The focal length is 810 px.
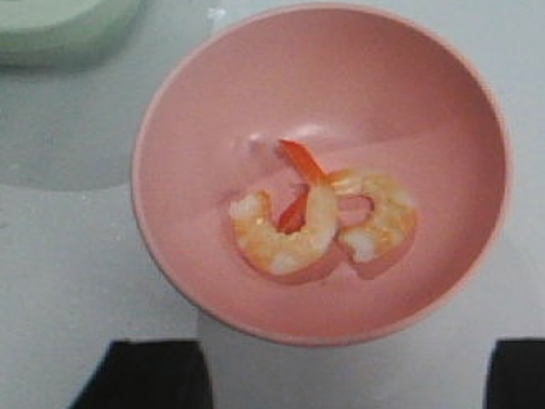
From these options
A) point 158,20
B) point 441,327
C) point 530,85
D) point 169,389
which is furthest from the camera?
point 158,20

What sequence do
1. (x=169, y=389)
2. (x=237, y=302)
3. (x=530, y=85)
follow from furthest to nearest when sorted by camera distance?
(x=530, y=85), (x=237, y=302), (x=169, y=389)

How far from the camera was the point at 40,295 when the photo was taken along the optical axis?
13.36 inches

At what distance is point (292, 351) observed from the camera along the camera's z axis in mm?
320

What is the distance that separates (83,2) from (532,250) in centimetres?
20.5

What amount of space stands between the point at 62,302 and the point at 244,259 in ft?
0.26

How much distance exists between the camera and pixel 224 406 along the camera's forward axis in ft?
1.02

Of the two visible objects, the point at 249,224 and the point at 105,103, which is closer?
the point at 249,224

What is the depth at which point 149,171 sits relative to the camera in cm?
29.3

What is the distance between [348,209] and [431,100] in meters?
0.06

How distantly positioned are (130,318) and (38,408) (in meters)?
0.05

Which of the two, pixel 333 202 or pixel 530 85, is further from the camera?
pixel 530 85

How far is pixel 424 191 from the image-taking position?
1.052 feet

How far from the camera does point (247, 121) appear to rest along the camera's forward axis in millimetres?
331

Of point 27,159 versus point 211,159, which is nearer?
point 211,159

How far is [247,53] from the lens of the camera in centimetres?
31.9

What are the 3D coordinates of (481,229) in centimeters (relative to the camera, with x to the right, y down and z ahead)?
(7.3, 0.9, 27.9)

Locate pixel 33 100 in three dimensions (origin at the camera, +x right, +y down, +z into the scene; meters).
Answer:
(-0.107, -0.047, 0.378)

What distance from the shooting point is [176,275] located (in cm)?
27.2

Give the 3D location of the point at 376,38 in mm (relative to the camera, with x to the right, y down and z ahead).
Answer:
(41, -65, 316)

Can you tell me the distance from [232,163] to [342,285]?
2.62 inches

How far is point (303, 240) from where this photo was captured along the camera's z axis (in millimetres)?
318

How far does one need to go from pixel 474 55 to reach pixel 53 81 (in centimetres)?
19.3
